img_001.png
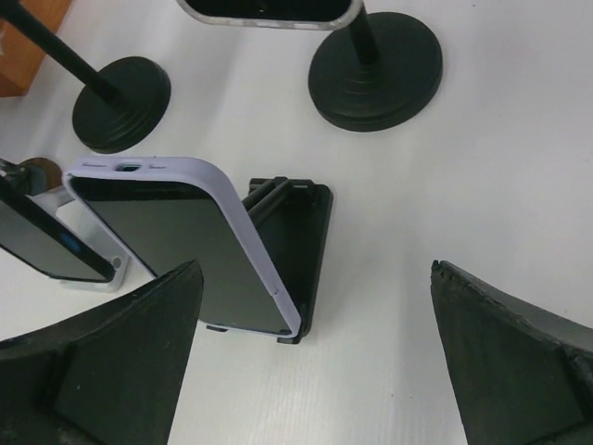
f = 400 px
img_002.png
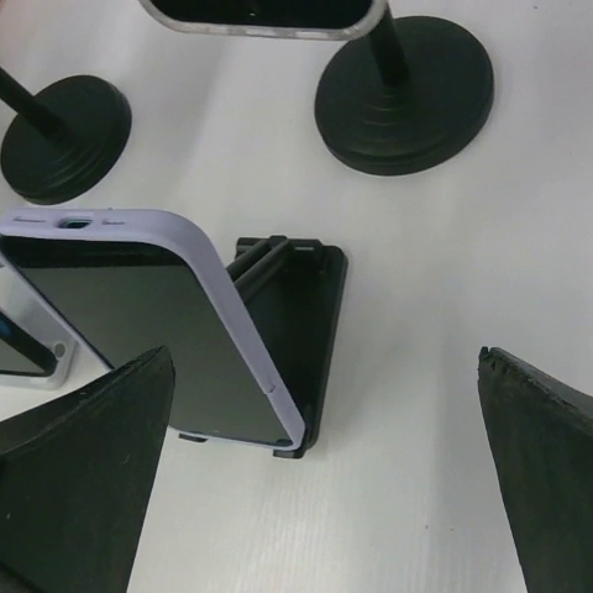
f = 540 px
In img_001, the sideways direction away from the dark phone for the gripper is right.
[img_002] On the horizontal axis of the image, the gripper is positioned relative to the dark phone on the right.
